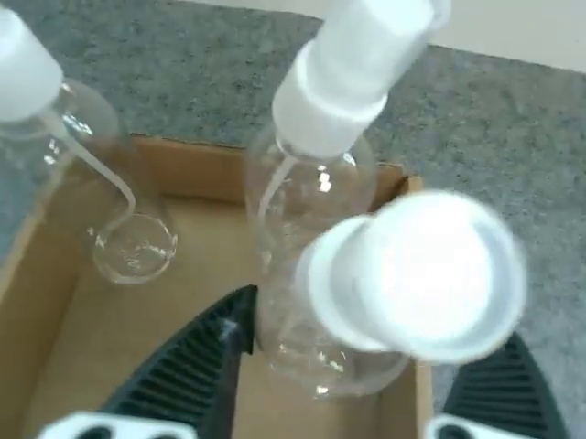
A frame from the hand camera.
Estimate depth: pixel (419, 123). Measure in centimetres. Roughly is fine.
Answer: roughly 25 cm
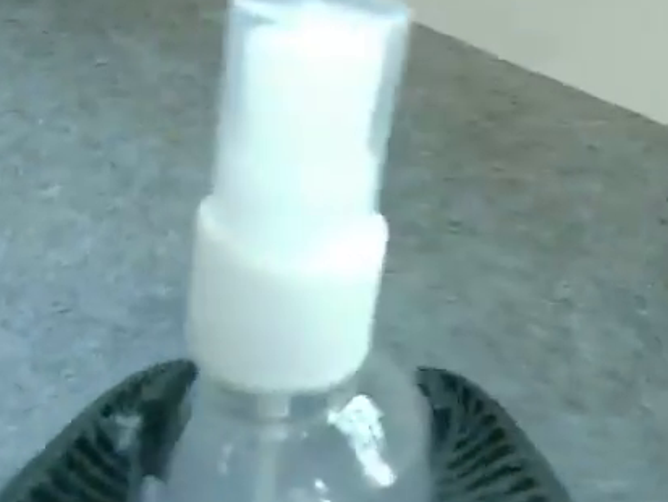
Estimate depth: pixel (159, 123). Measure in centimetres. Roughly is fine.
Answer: roughly 31 cm
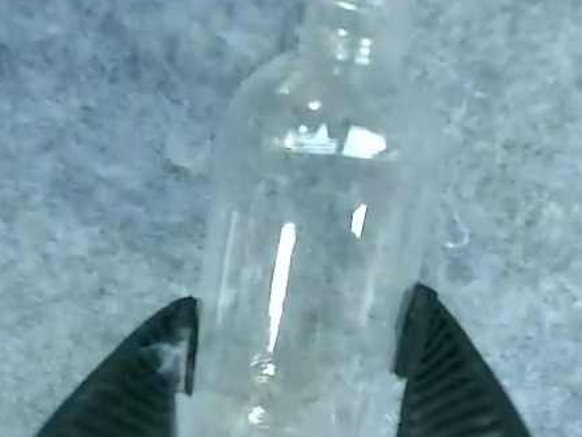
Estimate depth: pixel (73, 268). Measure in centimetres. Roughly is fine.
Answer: roughly 14 cm
